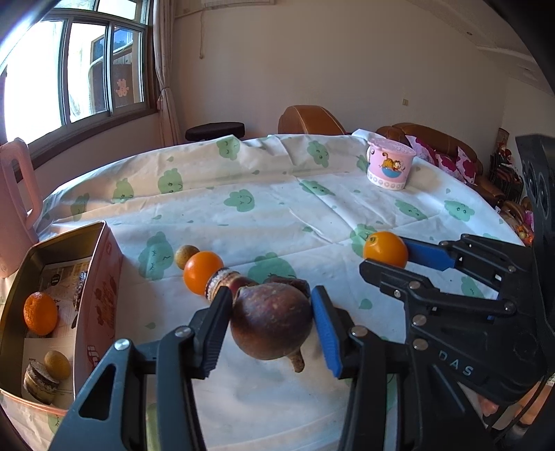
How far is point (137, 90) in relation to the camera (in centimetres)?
141.1

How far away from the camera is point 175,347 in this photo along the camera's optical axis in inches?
2.54

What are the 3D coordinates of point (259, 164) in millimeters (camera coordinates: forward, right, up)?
(358, -20, 129)

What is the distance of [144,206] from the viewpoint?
0.938 ft

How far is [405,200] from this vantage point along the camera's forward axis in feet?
1.080

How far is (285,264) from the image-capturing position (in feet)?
0.672

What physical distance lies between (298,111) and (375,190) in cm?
118.6

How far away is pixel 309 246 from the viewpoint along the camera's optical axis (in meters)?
0.226

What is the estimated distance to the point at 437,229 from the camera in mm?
259

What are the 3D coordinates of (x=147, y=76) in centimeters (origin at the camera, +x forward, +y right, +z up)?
(138.7, -124.3, 161.5)

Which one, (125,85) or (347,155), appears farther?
(125,85)

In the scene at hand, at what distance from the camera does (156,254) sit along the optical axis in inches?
8.19

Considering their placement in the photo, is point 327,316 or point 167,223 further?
point 167,223

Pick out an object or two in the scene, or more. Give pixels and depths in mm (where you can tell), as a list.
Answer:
- big round table (243, 222): 259 mm
- long pink metal tin (101, 278): 139 mm
- stubby stem (297, 362): 114 mm
- small orange (41, 313)

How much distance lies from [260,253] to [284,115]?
5.758 ft

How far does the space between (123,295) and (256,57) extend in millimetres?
2519

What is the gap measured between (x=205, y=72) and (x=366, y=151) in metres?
2.306

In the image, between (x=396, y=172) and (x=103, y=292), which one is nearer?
(x=103, y=292)
